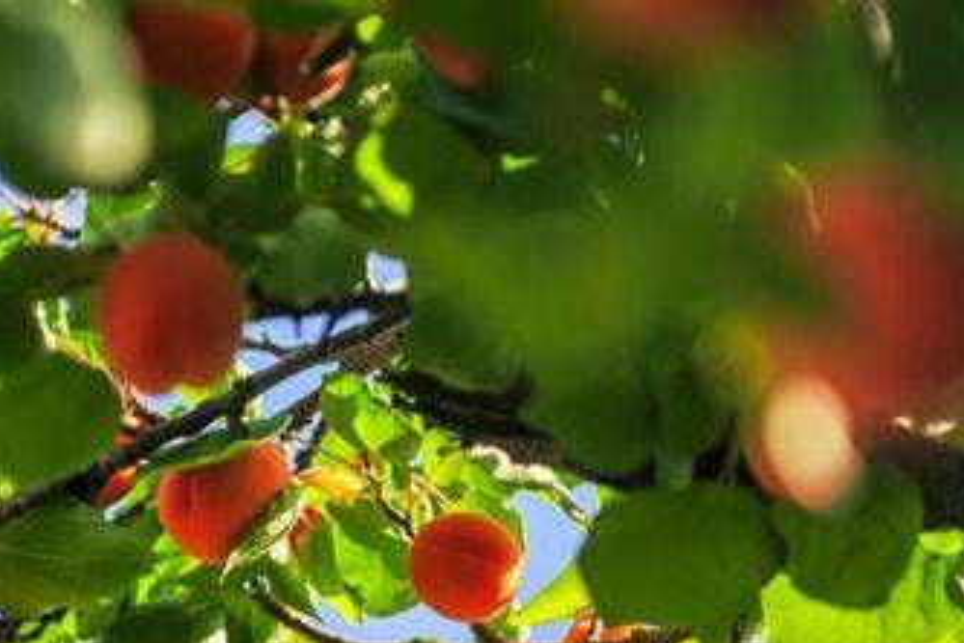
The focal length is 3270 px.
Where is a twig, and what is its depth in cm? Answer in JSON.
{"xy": [157, 438], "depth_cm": 101.5}
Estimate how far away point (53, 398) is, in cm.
85.6
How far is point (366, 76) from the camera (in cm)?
89.1
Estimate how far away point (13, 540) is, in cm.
97.8
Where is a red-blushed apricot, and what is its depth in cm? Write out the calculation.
Pixel: (895, 296)
Edges: (852, 169), (930, 404)
Size in the image = √((930 - 852)² + (404 - 169)²) = 248 px
Actual size ≈ 4.8 cm
Distance from the camera = focal length · actual size / size in the image = 3270 · 4.8 / 248 = 63.3 cm
